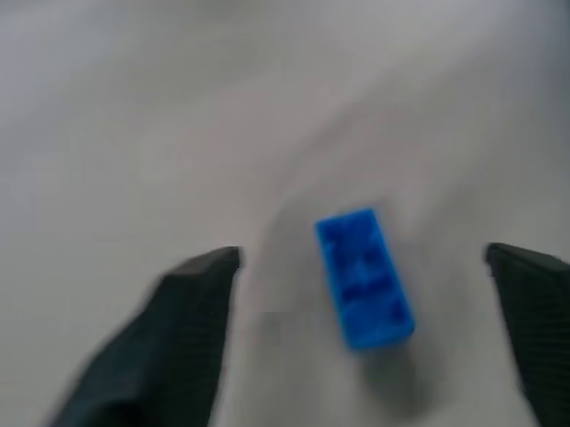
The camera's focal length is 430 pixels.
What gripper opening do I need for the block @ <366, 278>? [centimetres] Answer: 1.6
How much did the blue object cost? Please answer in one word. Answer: Unknown
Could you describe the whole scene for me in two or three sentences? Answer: A small, bright blue rectangular piece lies on a plain greyish-white surface. Two dark, blurry gripper fingers reach in from the lower left and the right, on either side of it. The picture is soft and out of focus, with faint shadows across the surface.
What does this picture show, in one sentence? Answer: It shows a small blue block-like object on a pale grey surface between two dark gripper fingers.
